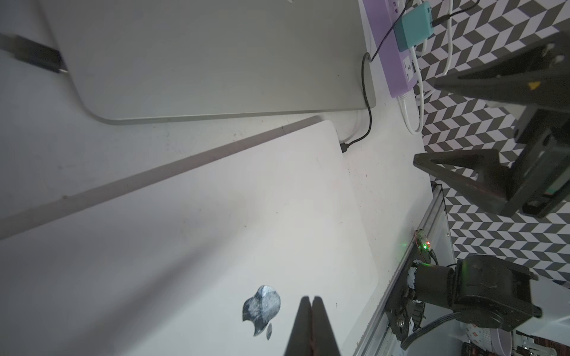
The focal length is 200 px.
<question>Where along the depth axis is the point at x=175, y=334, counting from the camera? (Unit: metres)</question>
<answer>0.109</answer>
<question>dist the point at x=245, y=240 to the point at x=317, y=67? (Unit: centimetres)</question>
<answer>17.4</answer>
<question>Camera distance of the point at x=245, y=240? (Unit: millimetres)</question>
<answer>143</answer>
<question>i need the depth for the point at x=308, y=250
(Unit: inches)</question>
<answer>7.3</answer>
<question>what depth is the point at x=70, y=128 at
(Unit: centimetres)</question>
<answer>9.4</answer>
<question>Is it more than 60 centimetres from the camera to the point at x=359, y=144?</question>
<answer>no</answer>
